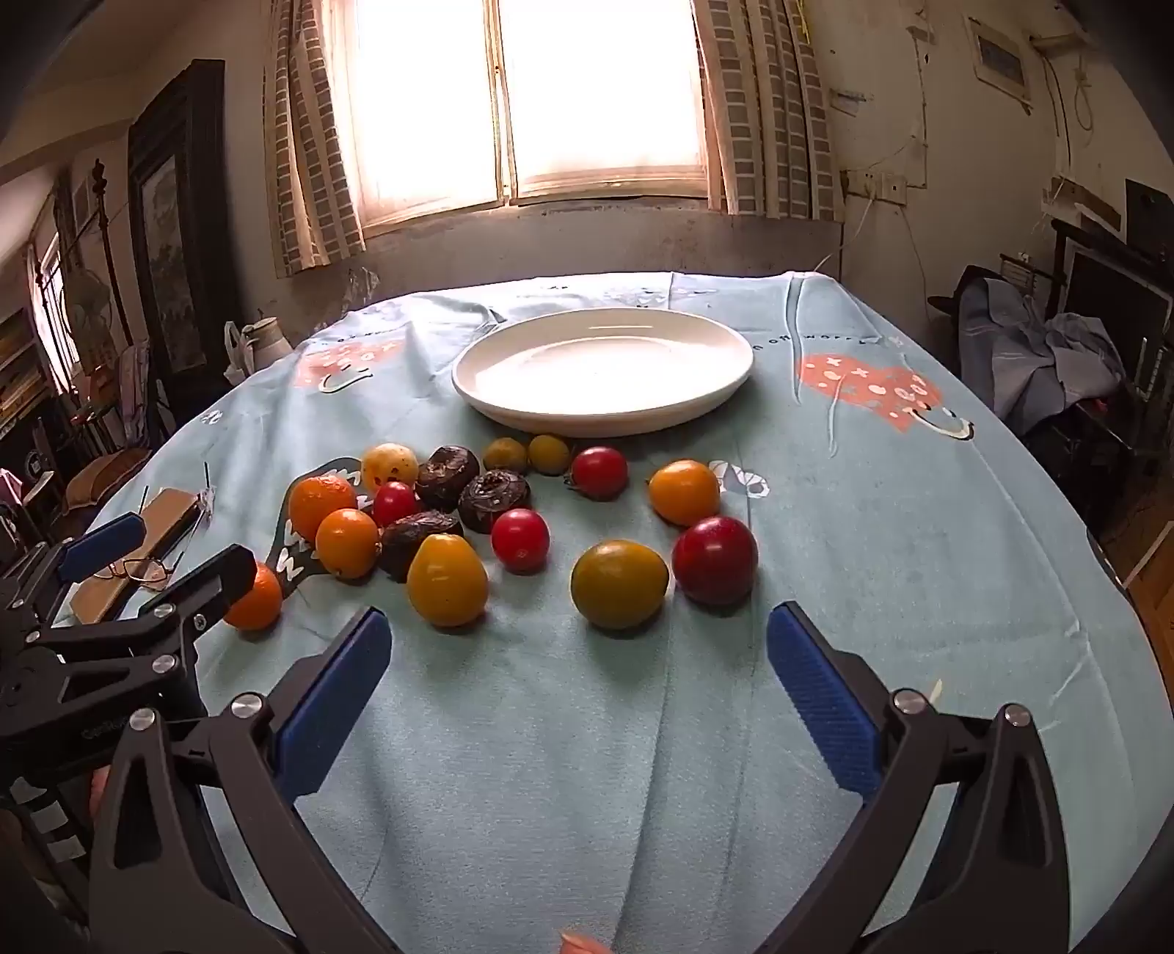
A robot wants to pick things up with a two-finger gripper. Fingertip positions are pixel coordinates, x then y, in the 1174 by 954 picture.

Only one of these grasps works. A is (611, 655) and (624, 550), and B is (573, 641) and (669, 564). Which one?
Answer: A

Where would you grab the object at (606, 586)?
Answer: [[554, 657], [660, 539]]

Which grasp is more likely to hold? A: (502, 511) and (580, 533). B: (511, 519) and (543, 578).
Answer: B

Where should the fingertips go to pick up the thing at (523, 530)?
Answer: [[475, 543], [577, 551]]

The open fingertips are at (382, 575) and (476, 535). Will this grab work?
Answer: No

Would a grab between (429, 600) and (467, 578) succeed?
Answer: No

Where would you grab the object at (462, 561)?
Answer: [[397, 622], [509, 571]]

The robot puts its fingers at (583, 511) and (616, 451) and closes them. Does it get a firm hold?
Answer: No

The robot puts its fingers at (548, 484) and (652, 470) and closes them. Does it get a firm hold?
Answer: Yes

